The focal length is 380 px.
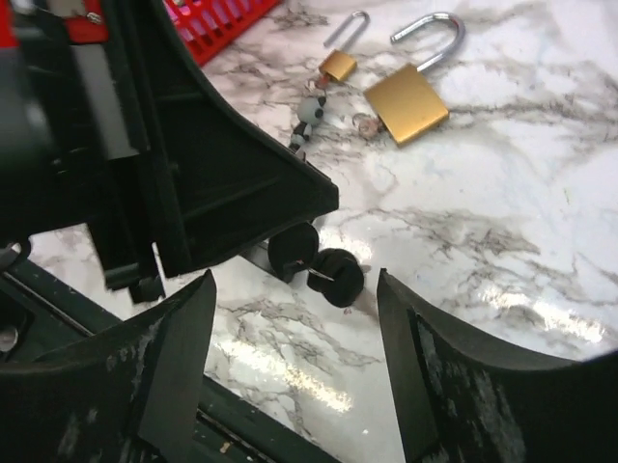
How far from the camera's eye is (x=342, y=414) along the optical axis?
0.984ft

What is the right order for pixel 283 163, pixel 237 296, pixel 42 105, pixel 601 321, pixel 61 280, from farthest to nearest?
pixel 61 280
pixel 237 296
pixel 601 321
pixel 283 163
pixel 42 105

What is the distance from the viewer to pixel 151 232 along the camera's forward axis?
0.127 m

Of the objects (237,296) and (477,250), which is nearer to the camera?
(477,250)

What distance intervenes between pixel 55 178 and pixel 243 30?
406 mm

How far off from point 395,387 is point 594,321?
0.721 ft

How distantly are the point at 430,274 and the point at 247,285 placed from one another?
165mm

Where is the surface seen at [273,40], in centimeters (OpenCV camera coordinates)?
(-4.3, -21.9, 42.5)

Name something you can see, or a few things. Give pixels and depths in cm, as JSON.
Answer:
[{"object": "brass padlock", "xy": [406, 101], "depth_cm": 33.3}, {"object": "red basket", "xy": [224, 23], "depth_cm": 41.4}]

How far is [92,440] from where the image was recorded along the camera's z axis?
6.7 centimetres

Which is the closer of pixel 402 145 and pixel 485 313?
pixel 485 313

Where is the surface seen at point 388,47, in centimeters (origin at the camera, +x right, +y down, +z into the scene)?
(7.6, -18.4, 37.3)

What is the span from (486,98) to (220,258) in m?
0.288

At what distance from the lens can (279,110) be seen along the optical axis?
397 mm

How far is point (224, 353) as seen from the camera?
0.347m

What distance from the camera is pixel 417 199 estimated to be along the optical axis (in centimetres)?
32.4

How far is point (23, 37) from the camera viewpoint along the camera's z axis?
0.270 ft

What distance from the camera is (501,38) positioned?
336 millimetres
